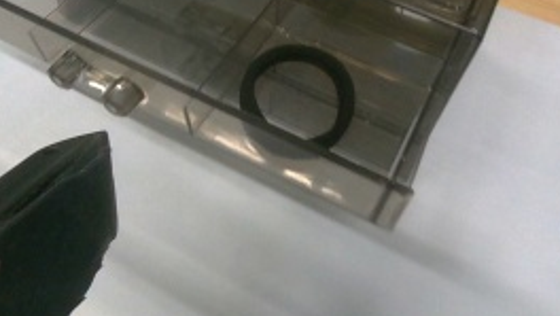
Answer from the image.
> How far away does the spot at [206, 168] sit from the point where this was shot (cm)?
24.5 centimetres
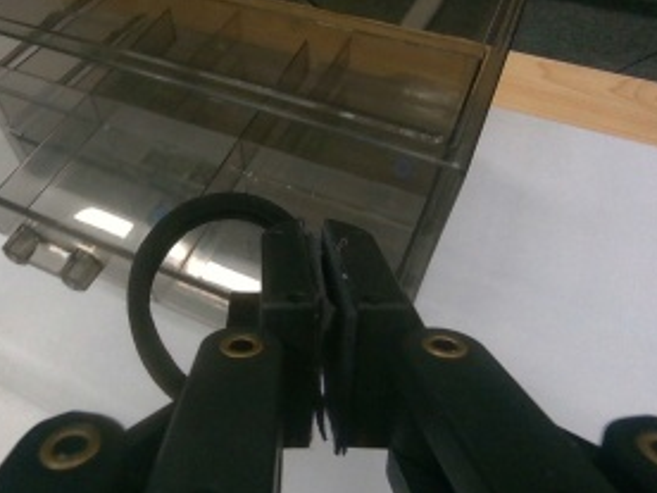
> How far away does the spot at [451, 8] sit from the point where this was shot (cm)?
24.6 centimetres
